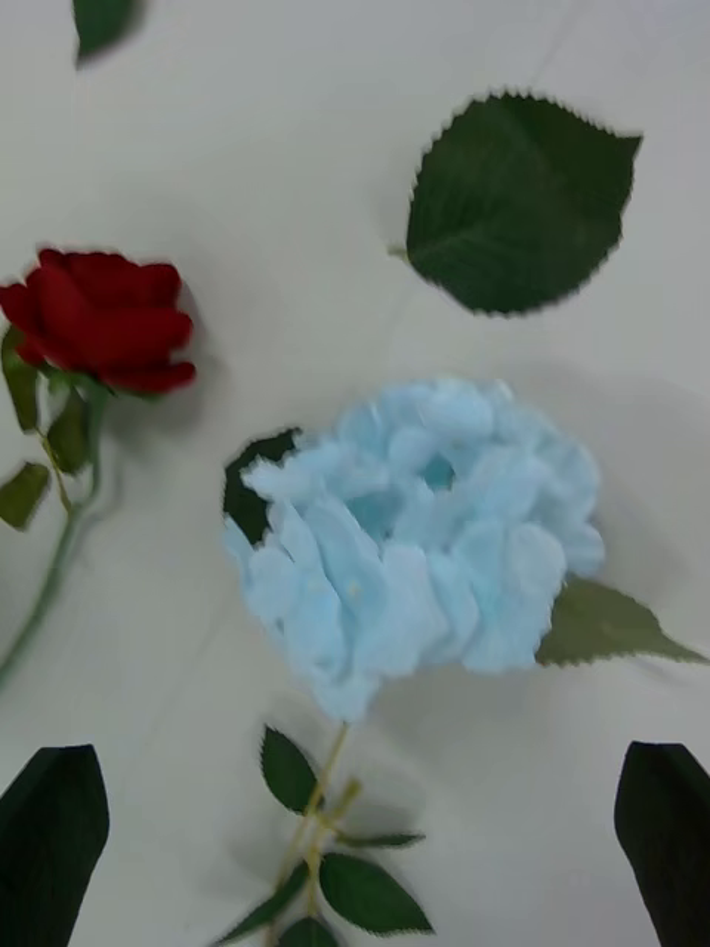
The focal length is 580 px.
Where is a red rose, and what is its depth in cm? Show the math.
Position in the image: (114, 320)
Edges: (94, 375), (103, 254)
Size in pixels = sqrt((103 - 94)^2 + (375 - 254)^2) = 121 px
Physical size ≈ 5.9 cm
Distance = focal length * physical size / size in pixels = 580 * 5.9 / 121 = 28.3 cm
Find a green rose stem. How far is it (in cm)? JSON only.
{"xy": [96, 400], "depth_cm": 32.6}
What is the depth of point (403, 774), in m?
0.280
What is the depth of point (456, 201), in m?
0.267
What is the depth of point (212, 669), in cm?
31.7
